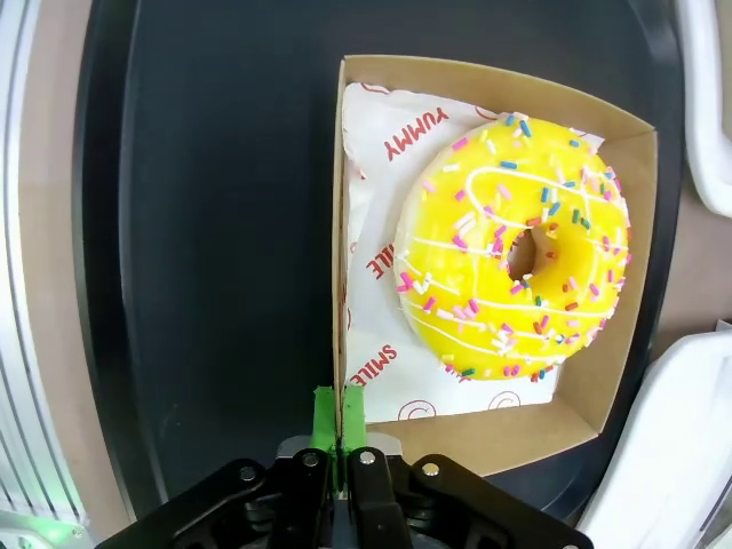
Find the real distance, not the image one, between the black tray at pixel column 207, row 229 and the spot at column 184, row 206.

approximately 1.2 cm

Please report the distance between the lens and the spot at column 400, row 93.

approximately 13.0 cm

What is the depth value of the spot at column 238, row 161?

approximately 13.9 cm

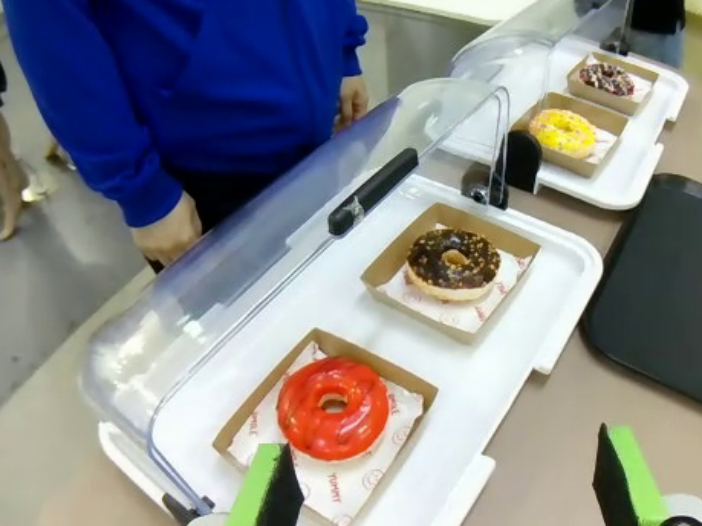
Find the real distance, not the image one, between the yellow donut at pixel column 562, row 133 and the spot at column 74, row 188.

approximately 241.9 cm

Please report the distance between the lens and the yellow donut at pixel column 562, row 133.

approximately 69.2 cm

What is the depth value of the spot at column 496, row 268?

approximately 53.8 cm

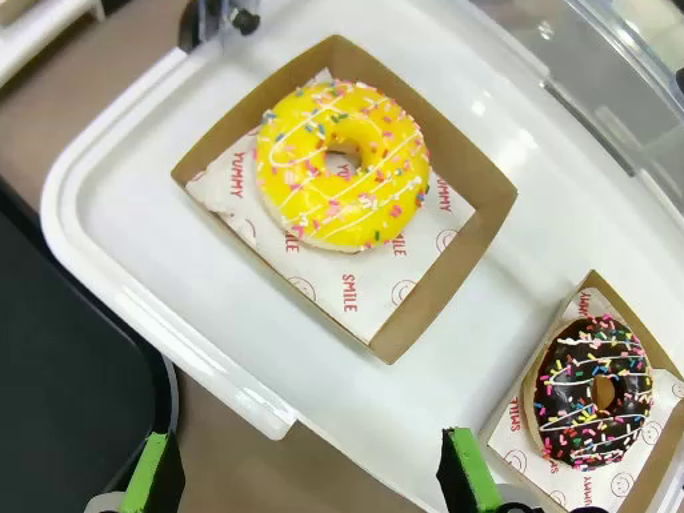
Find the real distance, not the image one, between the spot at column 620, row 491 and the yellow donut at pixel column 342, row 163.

approximately 28.4 cm

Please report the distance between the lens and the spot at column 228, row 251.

approximately 25.1 cm

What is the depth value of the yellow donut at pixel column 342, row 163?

approximately 25.7 cm

